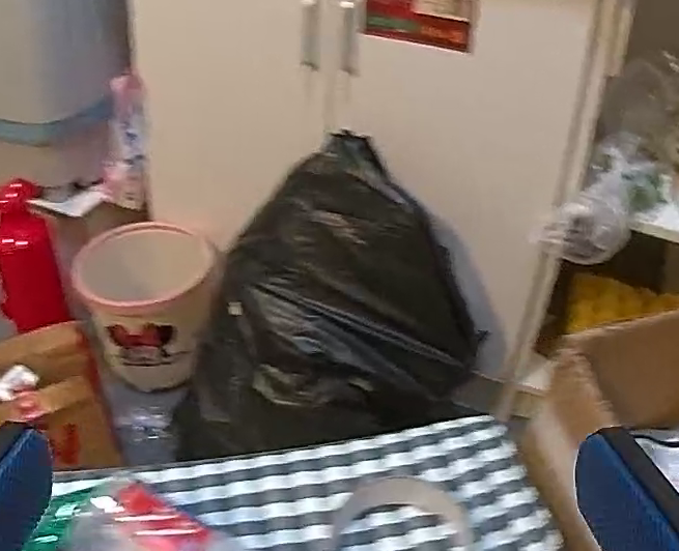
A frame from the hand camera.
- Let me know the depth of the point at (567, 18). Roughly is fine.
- About 68 centimetres from the camera.
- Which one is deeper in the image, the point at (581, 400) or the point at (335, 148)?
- That would be the point at (335, 148).
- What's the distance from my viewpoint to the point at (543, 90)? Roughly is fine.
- 75 centimetres, roughly.
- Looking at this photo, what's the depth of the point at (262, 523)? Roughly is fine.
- It's 37 centimetres away.
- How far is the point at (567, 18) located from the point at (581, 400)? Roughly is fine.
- Roughly 53 centimetres.
